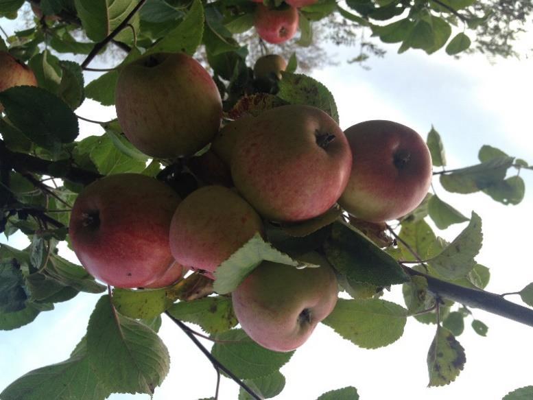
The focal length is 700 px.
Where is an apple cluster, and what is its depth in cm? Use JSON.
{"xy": [258, 193], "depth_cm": 38.7}
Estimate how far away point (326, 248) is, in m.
0.410
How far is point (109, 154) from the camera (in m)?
0.594
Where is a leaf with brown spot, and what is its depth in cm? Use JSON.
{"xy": [444, 358], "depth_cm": 49.0}
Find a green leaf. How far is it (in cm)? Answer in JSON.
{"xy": [125, 352], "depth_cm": 48.0}
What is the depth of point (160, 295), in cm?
49.6
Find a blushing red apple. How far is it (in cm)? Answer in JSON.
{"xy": [291, 162], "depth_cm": 38.2}
